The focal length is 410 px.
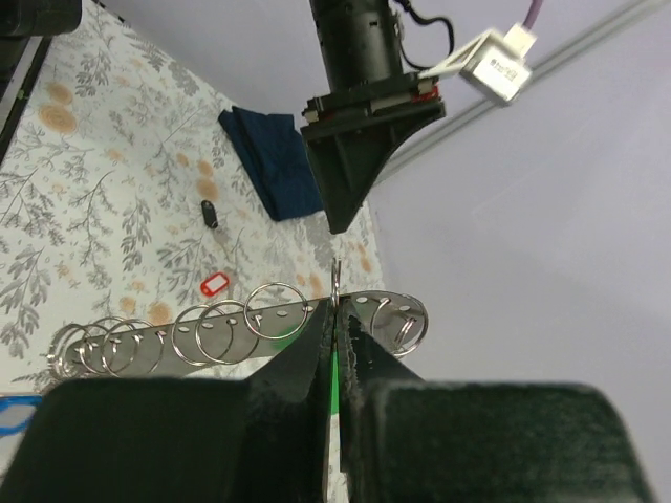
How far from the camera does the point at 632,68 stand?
755mm

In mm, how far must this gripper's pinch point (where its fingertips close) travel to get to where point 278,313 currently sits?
26

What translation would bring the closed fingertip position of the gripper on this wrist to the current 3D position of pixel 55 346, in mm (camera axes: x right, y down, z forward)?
(-255, 63, 216)

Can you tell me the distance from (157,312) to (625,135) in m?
0.813

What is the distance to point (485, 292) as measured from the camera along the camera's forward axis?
31.50 inches

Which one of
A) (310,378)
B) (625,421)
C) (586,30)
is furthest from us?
(586,30)

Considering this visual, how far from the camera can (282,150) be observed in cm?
76.0

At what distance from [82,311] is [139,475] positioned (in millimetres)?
443

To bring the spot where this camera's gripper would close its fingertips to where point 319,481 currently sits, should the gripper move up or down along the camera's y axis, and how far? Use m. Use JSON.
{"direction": "down", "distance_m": 0.020}

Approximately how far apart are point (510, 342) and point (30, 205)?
0.732 m

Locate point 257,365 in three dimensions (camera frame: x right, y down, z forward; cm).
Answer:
(-10.9, 14.5, 54.5)

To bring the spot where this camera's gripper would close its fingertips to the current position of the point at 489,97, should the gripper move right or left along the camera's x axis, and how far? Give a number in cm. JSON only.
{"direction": "right", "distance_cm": 10.6}

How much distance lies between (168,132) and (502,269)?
635 millimetres

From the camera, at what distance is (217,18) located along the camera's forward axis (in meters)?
0.706

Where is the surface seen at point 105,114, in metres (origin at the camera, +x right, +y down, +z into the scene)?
(-0.302, -0.183, 0.525)

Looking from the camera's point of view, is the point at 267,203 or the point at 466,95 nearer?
the point at 267,203

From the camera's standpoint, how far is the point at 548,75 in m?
0.861

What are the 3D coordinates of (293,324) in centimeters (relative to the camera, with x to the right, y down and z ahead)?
(-1.8, 2.6, 15.9)

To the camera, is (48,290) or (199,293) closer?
(48,290)

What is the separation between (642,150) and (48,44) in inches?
35.74

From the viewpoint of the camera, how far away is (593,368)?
643mm

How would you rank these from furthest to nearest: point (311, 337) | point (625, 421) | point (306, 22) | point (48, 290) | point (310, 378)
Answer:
point (306, 22)
point (625, 421)
point (48, 290)
point (311, 337)
point (310, 378)

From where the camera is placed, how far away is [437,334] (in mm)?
839

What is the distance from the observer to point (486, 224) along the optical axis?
846 millimetres

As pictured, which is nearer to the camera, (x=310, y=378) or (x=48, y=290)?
(x=310, y=378)

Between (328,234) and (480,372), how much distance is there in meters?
0.392

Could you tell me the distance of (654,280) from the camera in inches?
24.79
